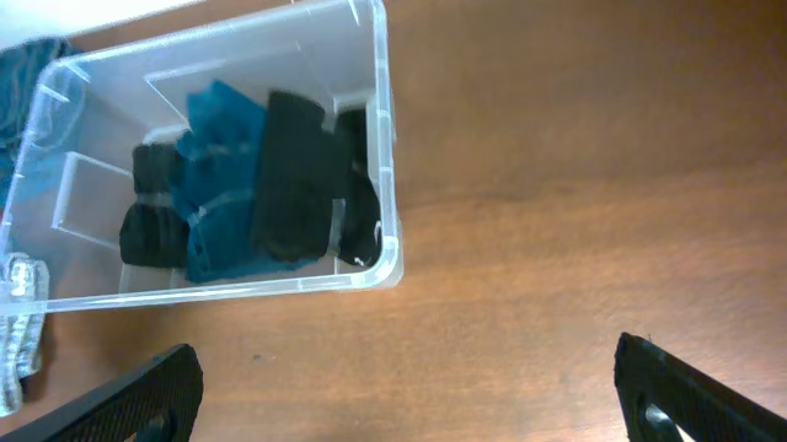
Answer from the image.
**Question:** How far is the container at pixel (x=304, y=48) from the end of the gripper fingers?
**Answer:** 16.0 in.

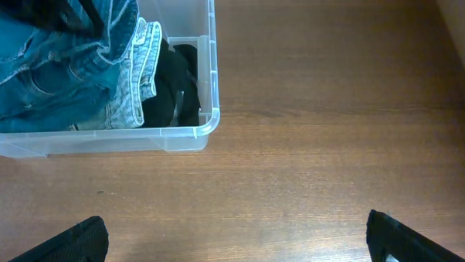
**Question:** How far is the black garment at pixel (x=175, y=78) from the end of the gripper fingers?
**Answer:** 13.1 in.

